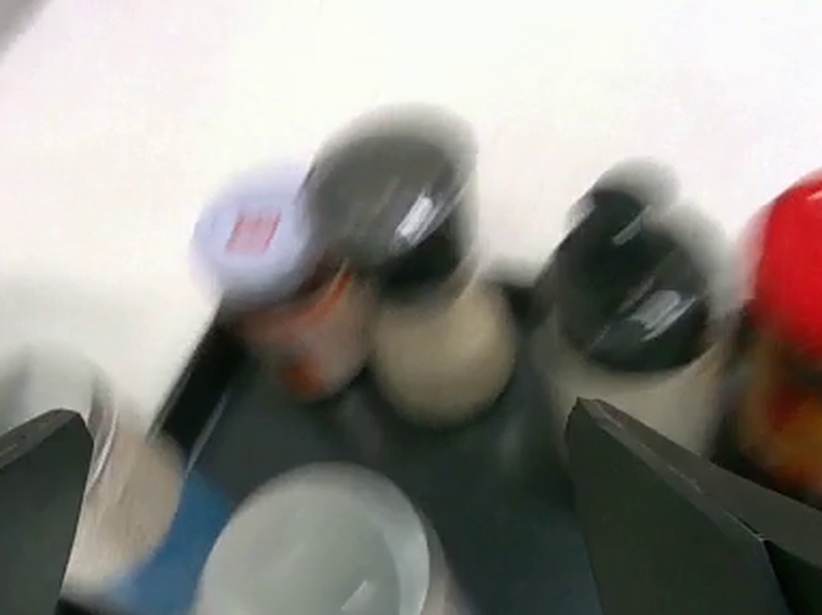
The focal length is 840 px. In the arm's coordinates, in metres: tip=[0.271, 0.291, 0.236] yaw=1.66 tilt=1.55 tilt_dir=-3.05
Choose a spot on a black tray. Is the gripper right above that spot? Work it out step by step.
Black tray: at (489, 479)
Where the gripper would land: (418, 566)
Error right in the picture ≈ 0.001 m
Error up in the picture ≈ 0.094 m
Picture right, in the arm's axes = (cos(yaw), sin(yaw)) = (cos(1.66), sin(1.66)) = (-0.089, 0.996)
Picture up, in the arm's axes = (-sin(yaw), cos(yaw)) = (-0.996, -0.089)
Move = error right * picture right + error up * picture up = 0.001 * (-0.089, 0.996) + 0.094 * (-0.996, -0.089) = (-0.094, -0.007) m
Target = tip + move = (0.271, 0.291) + (-0.094, -0.007) = (0.177, 0.284) m
Length of the move = sqrt((-0.094)^2 + (-0.007)^2) = 0.094 m
Lined up (within 0.02 m)? 0.094 >= 0.02, so no
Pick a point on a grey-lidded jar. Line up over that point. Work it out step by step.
Grey-lidded jar: at (389, 184)
Where the gripper would land: (418, 566)
Error right in the picture ≈ -0.004 m
Error up in the picture ≈ 0.143 m
Picture right, in the arm's axes = (cos(yaw), sin(yaw)) = (cos(1.66), sin(1.66)) = (-0.089, 0.996)
Picture up, in the arm's axes = (-sin(yaw), cos(yaw)) = (-0.996, -0.089)
Move = error right * picture right + error up * picture up = -0.004 * (-0.089, 0.996) + 0.143 * (-0.996, -0.089) = (-0.142, -0.017) m
Target = tip + move = (0.271, 0.291) + (-0.142, -0.017) = (0.129, 0.274) m
Length of the move = sqrt((-0.142)^2 + (-0.017)^2) = 0.143 m
Lined up before the move (within 0.02 m)? 0.143 >= 0.02, so no
